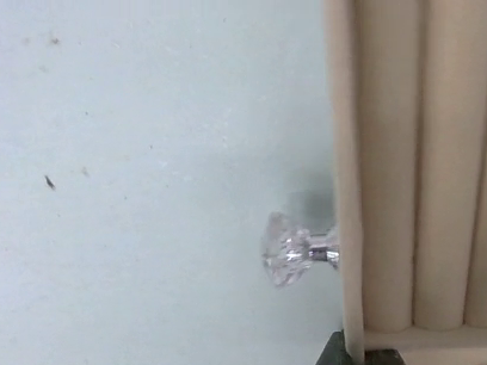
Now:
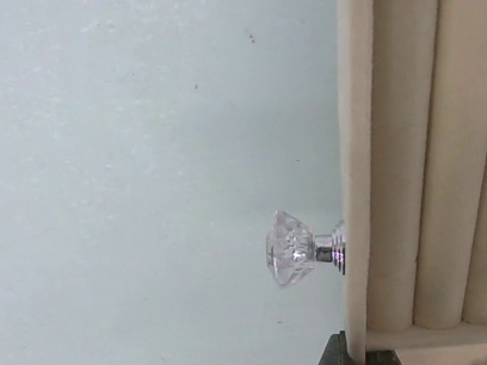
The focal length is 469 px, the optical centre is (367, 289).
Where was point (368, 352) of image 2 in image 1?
on the gripper
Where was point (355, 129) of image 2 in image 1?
moved
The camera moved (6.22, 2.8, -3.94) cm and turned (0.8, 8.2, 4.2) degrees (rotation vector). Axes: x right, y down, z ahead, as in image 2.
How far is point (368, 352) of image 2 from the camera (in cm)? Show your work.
Same point in image 1: it moves with the camera, so can't triangulate
Estimated depth ≈ 12.5 cm
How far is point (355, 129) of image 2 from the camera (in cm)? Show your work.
Same point in image 1: it moved, so can't triangulate
Estimated depth ≈ 10.7 cm
